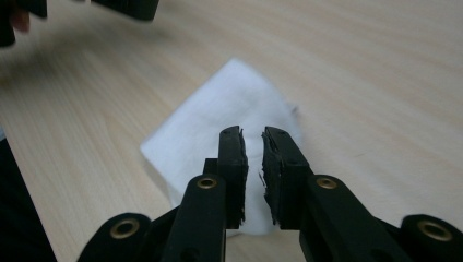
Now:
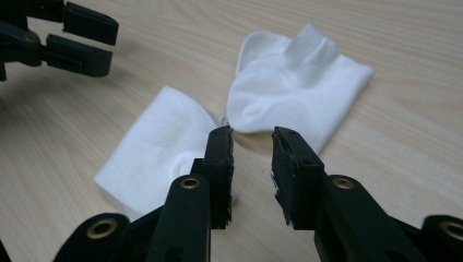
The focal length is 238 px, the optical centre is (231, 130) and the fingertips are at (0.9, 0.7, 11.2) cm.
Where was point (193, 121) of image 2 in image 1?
[262, 106]
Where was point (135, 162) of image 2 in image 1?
[188, 139]
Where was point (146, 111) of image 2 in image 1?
[206, 86]
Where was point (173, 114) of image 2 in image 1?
[238, 93]
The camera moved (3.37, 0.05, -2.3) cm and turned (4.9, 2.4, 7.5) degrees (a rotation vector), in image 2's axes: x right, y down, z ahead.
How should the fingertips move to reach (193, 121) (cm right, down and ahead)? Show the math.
Same point in image 1: (262, 106)
Lens distortion: small
With the camera's turn undone = (262, 106) rotated by (-4.9, -2.4, -7.5) degrees = (250, 123)
Parallax in x = 250 - 193 = 57 px
Pixels from centre = 250 - 231 = 19 px
Depth = (focal length * move right - pixels from centre * move ahead) / parallax = (238 * 3.37 - 19 * (-2.3)) / 57 = (802.06 - (-43.7)) / 57 = 845.76 / 57 = 14.8 cm
Right of the camera = (x - centre x) * depth / focal length = (193 - 231) * 14.8 / 238 = -2.4 cm
Down from the camera = (y - centre y) * depth / focal length = (121 - 130) * 14.8 / 238 = -0.6 cm
Offset = (right, down, depth) - fingertips = (-2.4, -0.6, 14.8) - (0.9, 0.7, 11.2) = (-3.3, -1.3, 3.6) cm
Would the fingertips close on that exact spot? no
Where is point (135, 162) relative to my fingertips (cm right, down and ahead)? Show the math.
Same point in image 1: (188, 139)
Lens distortion: small
With the camera's turn undone = (188, 139) rotated by (-4.9, -2.4, -7.5) degrees = (180, 166)
Parallax in x = 180 - 135 = 45 px
Pixels from centre = 180 - 231 = -51 px
Depth = (focal length * move right - pixels from centre * move ahead) / parallax = (238 * 3.37 - (-51) * (-2.3)) / 45 = (802.06 - 117.3) / 45 = 684.76 / 45 = 15.2 cm
Right of the camera = (x - centre x) * depth / focal length = (135 - 231) * 15.2 / 238 = -6.1 cm
Down from the camera = (y - centre y) * depth / focal length = (162 - 130) * 15.2 / 238 = 2.0 cm
Offset = (right, down, depth) - fingertips = (-6.1, 2.0, 15.2) - (0.9, 0.7, 11.2) = (-7.0, 1.3, 4.0) cm
Would the fingertips close on that exact spot? no
